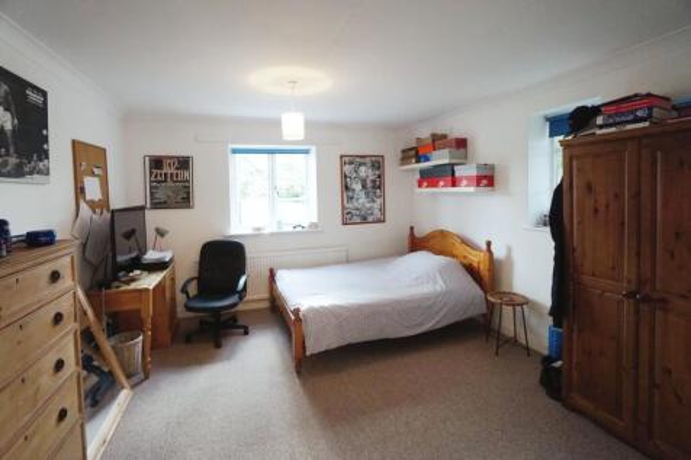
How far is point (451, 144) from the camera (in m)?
3.23
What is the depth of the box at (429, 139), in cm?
353.9
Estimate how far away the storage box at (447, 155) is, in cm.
326.6
